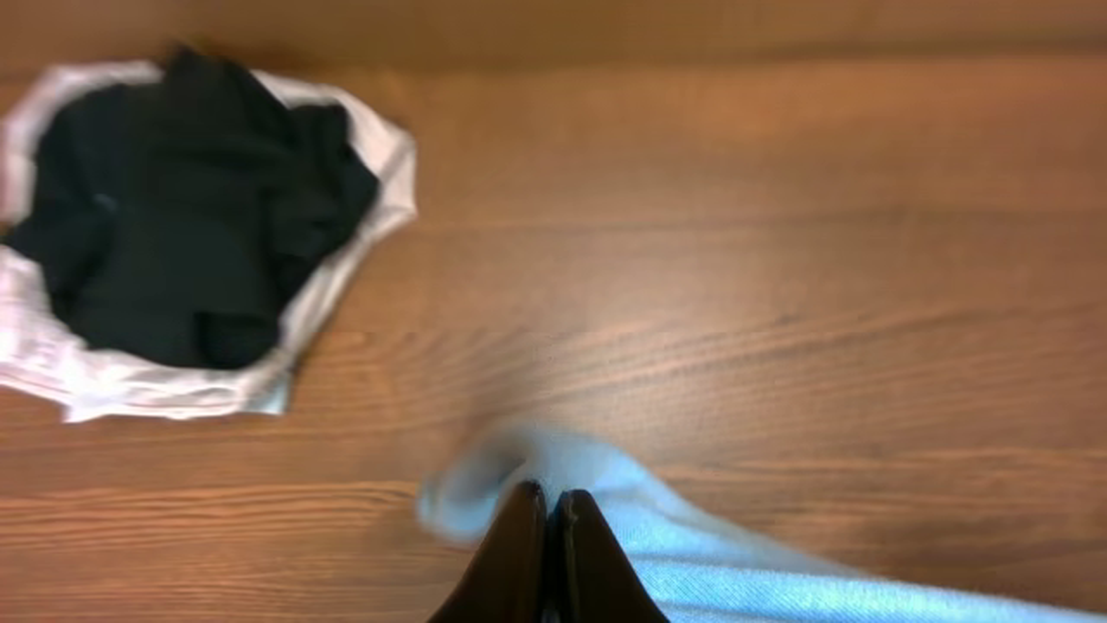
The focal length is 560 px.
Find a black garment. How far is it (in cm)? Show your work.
Pixel: (204, 184)
Opposite edges: (134, 353), (246, 72)
Span in the image = sqrt((246 - 134)^2 + (353 - 72)^2) = 302 px
Real span ≈ 19.8 cm
Depth = focal length * real span / span in the image = 560 * 19.8 / 302 = 36.7 cm
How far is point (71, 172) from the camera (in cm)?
36.9
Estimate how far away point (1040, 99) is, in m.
0.54
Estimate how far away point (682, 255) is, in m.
0.49
